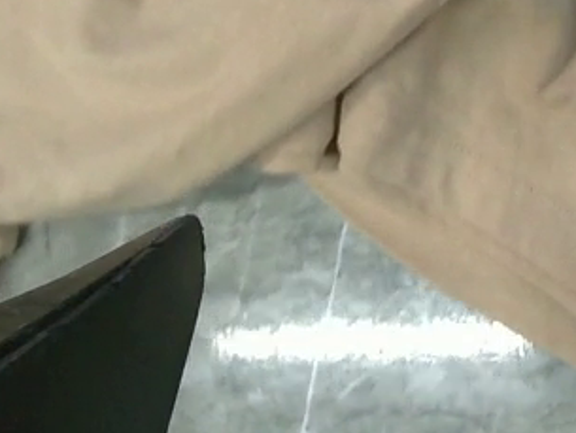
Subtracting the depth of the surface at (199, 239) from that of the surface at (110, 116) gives one hundred twenty-nine millimetres.
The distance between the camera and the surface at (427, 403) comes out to two hundred eighty-seven millimetres.
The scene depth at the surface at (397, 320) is two hundred eighty-eight millimetres.
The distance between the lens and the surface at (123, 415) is one hundred eighteen millimetres.
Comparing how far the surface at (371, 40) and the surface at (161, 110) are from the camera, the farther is the surface at (161, 110).
